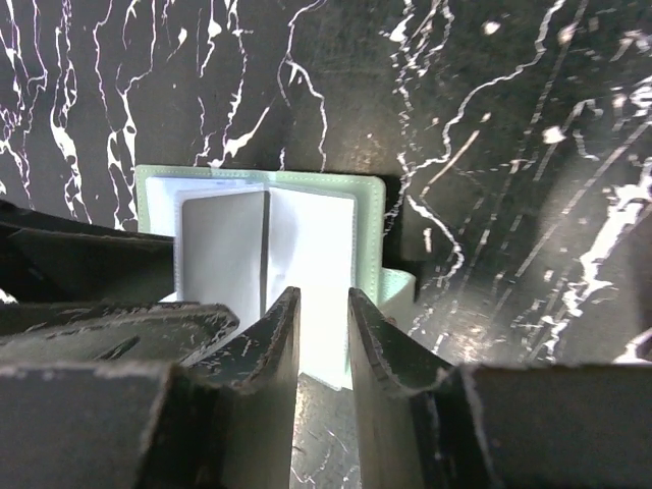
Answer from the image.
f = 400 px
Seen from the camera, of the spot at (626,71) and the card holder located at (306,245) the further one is the card holder located at (306,245).
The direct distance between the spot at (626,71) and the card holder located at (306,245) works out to 143 millimetres.
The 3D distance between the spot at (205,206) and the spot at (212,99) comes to 76 millimetres.
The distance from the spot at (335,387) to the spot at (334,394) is 24 millimetres.
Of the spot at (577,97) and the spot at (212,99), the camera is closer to the spot at (577,97).
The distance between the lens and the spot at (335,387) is 203 millimetres.
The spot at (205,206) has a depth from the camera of 170 millimetres.
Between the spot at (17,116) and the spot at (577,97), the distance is 343 millimetres.
